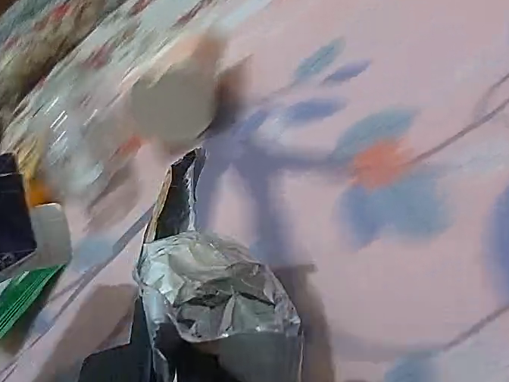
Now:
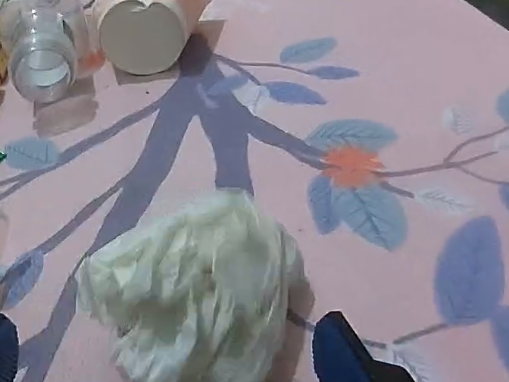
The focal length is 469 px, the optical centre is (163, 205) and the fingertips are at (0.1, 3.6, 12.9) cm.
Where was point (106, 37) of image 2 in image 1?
[137, 119]
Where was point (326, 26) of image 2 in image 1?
[333, 27]
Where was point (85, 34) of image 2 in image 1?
[117, 124]
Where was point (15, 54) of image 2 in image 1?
[53, 166]
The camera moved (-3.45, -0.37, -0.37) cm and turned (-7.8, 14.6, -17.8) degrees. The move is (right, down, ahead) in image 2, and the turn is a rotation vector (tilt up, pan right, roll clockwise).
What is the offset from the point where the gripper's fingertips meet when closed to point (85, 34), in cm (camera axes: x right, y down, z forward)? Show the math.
Match in image 1: (117, 124)
Lens distortion: large, but it mostly cancels out here
Without the rotation = (117, 124) rotated by (7.8, -14.6, 17.8) degrees = (29, 20)
Shift in x = 29 - 85 = -56 px
Pixels from centre = 29 - 163 = -134 px
Depth = (focal length * move right - pixels from centre * move ahead) / shift = (469 * (-3.45) - (-134) * (-0.37)) / (-56) = (-1618.05 - 49.58) / (-56) = -1667.63 / (-56) = 29.8 cm
Right of the camera: about -5.2 cm
Down from the camera: about -11.5 cm
Offset = (right, down, depth) - fingertips = (-5.2, -11.5, 29.8) - (0.1, 3.6, 12.9) = (-5.3, -15.1, 16.9) cm
Between the fingers? no
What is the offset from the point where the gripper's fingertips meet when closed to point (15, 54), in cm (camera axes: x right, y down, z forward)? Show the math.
Match in image 1: (53, 166)
Lens distortion: too large to triangulate
Estimated depth: about 25.6 cm
Right of the camera: about -8.7 cm
Down from the camera: about -8.9 cm
Offset = (right, down, depth) - fingertips = (-8.7, -8.9, 25.6) - (0.1, 3.6, 12.9) = (-8.8, -12.5, 12.7) cm
Between the fingers? no
